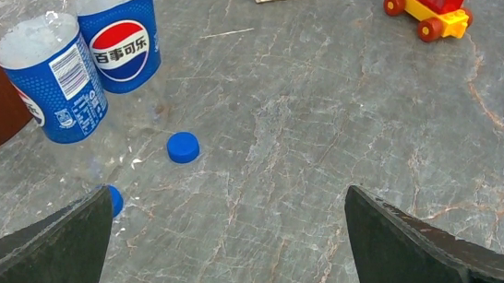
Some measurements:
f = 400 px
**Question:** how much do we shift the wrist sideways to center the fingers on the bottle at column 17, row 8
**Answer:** 0.123 m to the left

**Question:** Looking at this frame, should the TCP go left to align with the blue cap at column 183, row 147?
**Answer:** yes

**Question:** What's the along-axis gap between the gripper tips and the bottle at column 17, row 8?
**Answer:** approximately 0.129 m

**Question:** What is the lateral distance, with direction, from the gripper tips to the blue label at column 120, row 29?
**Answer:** 0.084 m to the left

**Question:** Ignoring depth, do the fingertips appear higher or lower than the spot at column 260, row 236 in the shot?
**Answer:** higher

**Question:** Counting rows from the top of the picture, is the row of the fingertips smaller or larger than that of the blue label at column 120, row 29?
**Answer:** larger

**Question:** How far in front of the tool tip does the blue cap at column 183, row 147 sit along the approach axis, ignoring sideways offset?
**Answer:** approximately 0.159 m

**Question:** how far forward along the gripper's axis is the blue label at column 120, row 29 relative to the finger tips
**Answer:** approximately 0.185 m

